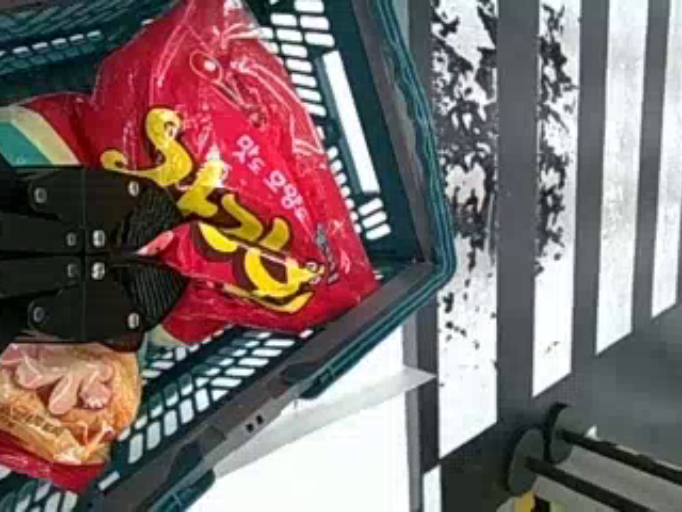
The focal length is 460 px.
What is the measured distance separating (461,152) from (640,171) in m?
1.866

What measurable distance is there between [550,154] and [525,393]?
1150 mm

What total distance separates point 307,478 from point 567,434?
2.496m

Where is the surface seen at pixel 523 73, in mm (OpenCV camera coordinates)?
(774, -776, 1961)

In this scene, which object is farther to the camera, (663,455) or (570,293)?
(663,455)

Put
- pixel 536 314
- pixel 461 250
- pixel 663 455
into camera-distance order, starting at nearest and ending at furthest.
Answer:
pixel 461 250 → pixel 536 314 → pixel 663 455

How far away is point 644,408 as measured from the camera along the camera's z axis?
3451 millimetres

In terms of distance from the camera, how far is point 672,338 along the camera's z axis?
3714 mm

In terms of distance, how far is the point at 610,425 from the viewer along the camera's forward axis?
3039mm

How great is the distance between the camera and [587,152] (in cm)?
242.4

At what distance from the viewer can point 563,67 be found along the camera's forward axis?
86.04 inches

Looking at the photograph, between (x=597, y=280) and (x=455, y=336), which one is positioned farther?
(x=597, y=280)

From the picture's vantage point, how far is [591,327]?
2.681m

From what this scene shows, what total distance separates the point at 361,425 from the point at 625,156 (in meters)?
2.935

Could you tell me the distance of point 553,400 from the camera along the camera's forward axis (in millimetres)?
2454

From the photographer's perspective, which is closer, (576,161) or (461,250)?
(461,250)

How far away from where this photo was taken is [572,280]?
8.033 feet

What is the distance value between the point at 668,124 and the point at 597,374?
1805 mm

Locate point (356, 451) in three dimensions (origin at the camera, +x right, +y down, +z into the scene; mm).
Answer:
(16, 197, 467)

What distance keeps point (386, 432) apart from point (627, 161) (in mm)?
2932

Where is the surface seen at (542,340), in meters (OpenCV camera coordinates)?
(1.001, 0.419, 2.306)

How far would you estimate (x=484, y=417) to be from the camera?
6.653ft

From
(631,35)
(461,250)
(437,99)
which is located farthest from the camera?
(631,35)
